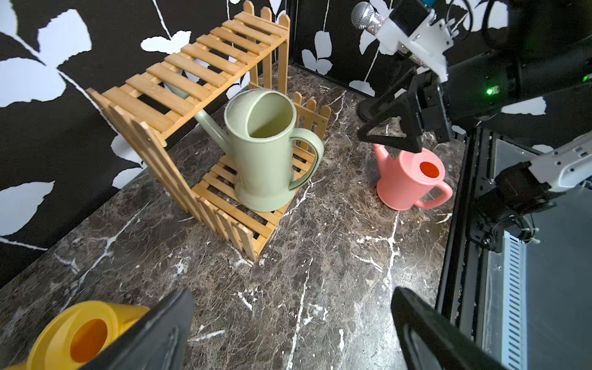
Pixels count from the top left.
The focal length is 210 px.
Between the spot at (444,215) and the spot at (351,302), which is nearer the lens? the spot at (351,302)
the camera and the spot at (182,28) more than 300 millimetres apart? yep
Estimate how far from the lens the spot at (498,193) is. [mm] 465 millimetres
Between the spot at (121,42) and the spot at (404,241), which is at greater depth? the spot at (404,241)
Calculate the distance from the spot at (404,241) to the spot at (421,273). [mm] 66 millimetres
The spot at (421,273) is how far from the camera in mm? 436 millimetres
